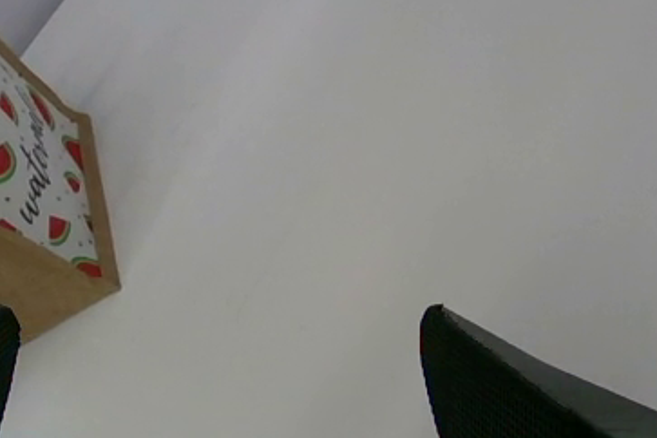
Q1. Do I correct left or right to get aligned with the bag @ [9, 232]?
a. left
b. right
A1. a.

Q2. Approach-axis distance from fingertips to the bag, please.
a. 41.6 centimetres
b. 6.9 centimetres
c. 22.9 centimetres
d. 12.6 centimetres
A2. c.

